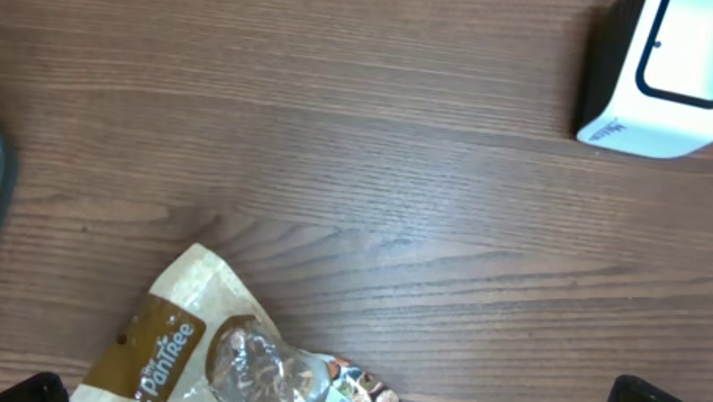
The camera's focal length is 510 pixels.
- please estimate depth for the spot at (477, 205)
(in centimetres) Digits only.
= 41.2
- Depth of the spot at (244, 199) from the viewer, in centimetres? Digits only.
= 39.3
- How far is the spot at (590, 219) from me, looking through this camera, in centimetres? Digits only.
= 42.0
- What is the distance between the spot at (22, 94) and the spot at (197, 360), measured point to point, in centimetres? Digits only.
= 24.9
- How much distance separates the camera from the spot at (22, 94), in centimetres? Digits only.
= 38.3
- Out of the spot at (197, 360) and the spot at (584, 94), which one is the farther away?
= spot at (584, 94)
